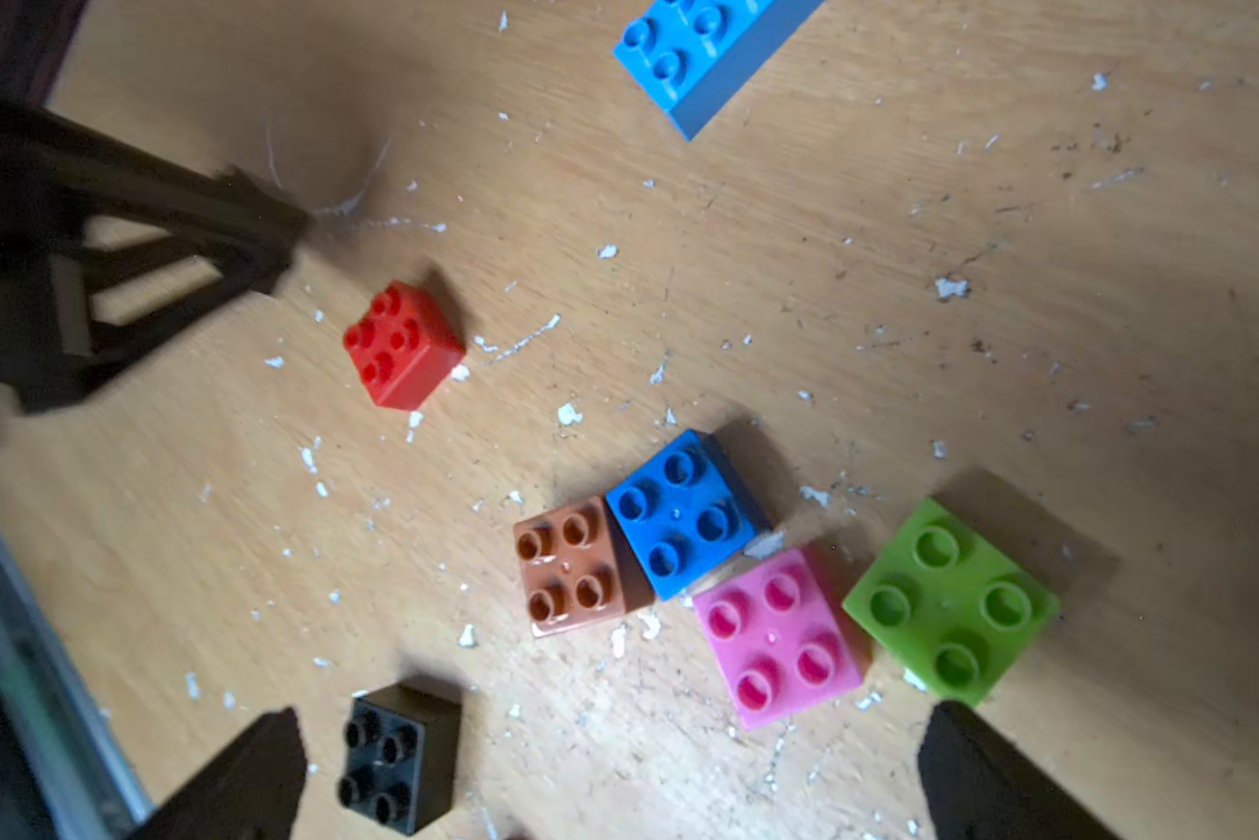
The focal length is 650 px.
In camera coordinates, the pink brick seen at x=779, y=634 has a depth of 0.16 metres.
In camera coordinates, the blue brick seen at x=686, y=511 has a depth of 0.17 metres.
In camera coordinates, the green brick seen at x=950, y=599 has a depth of 0.14 metres.
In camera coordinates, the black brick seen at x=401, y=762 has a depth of 0.20 metres.
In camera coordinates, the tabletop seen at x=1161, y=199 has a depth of 0.15 metres.
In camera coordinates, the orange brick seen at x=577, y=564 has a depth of 0.19 metres.
